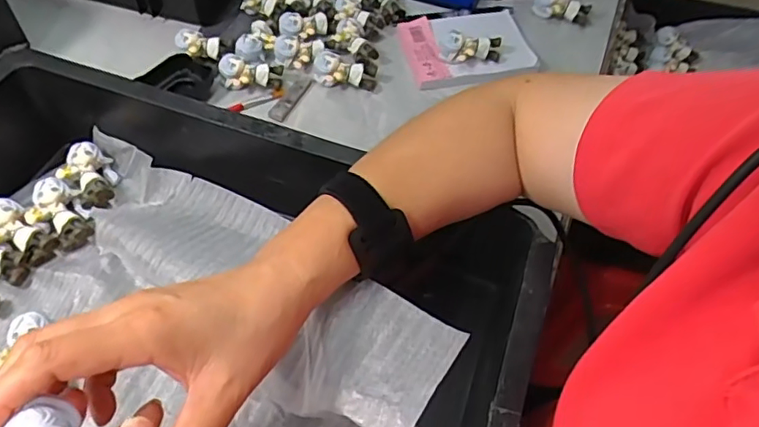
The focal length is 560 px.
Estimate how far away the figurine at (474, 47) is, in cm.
57.1
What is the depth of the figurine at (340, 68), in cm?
56.9
